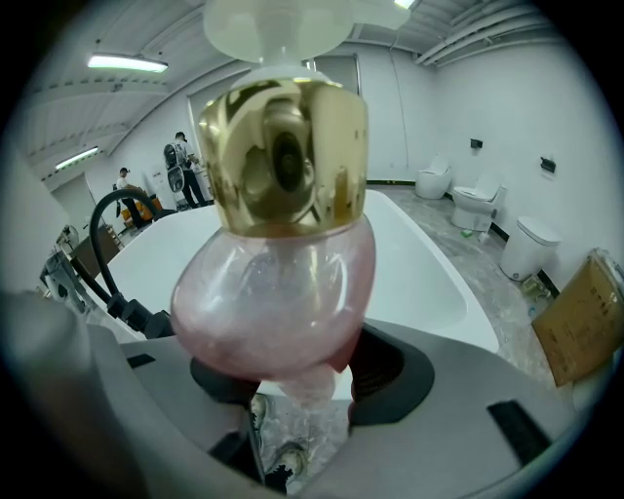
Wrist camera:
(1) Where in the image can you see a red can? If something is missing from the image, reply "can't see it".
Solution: can't see it
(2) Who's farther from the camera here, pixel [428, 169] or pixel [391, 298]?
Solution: pixel [428, 169]
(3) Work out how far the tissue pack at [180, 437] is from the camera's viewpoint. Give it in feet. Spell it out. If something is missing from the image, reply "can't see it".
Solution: can't see it
